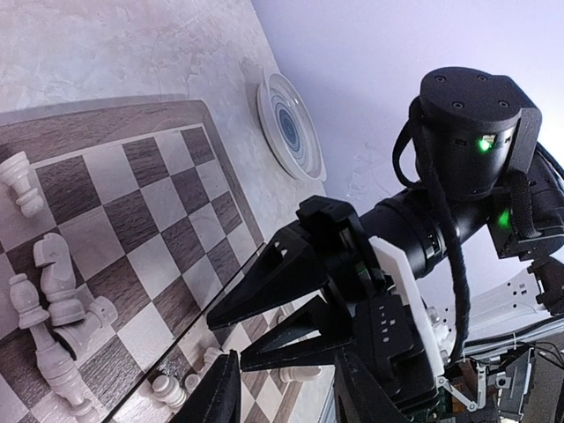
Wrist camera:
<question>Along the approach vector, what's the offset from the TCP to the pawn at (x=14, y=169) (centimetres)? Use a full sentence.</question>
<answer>The gripper's remaining advance to be level with the pawn at (x=14, y=169) is 3.9 cm.</answer>
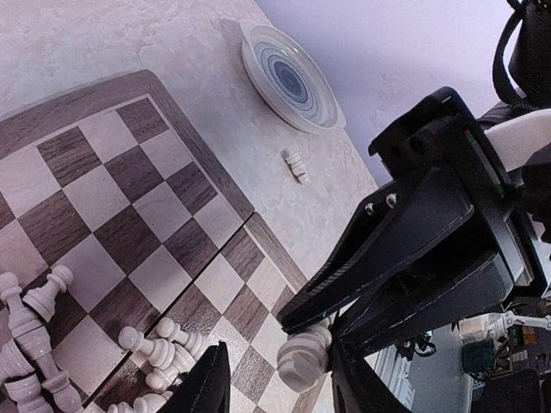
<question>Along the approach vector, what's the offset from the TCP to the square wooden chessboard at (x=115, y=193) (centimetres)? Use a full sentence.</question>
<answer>The gripper's remaining advance to be level with the square wooden chessboard at (x=115, y=193) is 8.4 cm.</answer>
